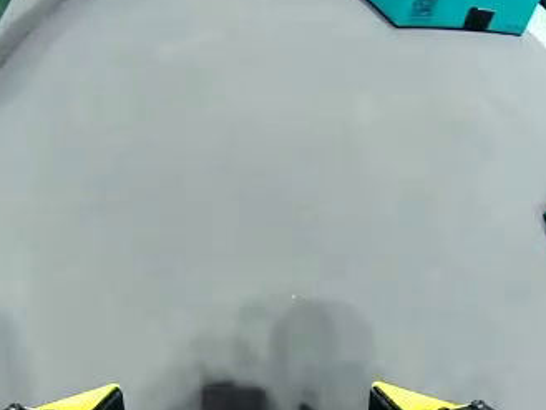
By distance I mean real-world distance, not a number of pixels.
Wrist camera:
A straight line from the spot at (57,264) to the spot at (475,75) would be 51 cm long.
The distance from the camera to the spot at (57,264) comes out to 25 cm.
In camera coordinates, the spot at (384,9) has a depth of 43 cm.
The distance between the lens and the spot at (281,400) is 21 cm.
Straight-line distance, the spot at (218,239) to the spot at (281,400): 13 cm.
